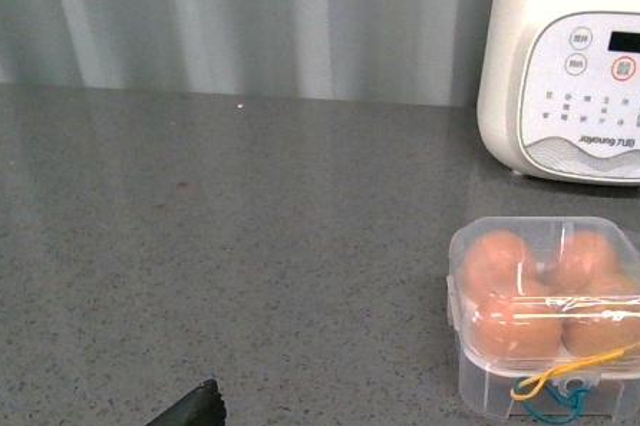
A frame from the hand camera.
how much further forward from the gripper tips to the box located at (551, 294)
Measure in centimetres. Round it.
=> ~15 centimeters
Where is the box left-right relative to the gripper fingers, and how far? Measure in centimetres. Round it.
=> 6 centimeters right
